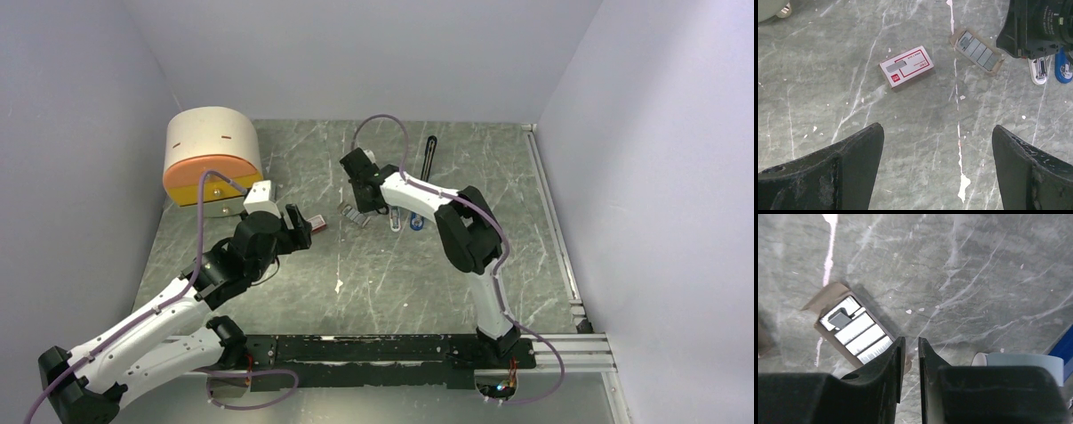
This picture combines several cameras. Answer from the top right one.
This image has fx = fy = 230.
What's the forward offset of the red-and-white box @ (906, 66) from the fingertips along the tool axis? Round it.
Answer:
approximately 16 cm
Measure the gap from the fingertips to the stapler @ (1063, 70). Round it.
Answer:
approximately 36 cm
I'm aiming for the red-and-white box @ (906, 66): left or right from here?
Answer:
left
